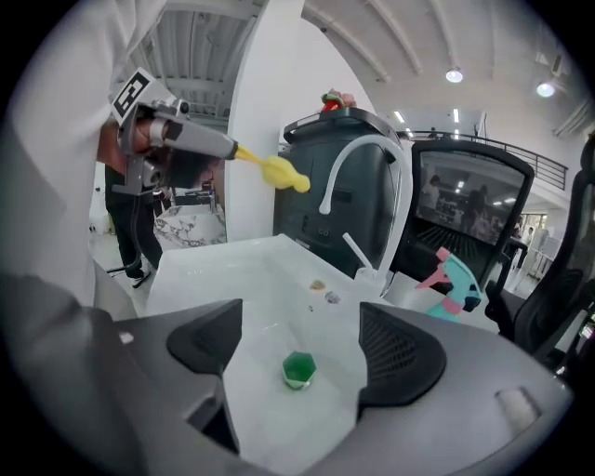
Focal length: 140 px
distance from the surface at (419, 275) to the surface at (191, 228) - 129.2 centimetres
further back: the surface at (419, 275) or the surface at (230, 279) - the surface at (419, 275)
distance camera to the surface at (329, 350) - 27.8 centimetres
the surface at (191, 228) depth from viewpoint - 77.8 centimetres
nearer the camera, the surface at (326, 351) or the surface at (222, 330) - the surface at (222, 330)
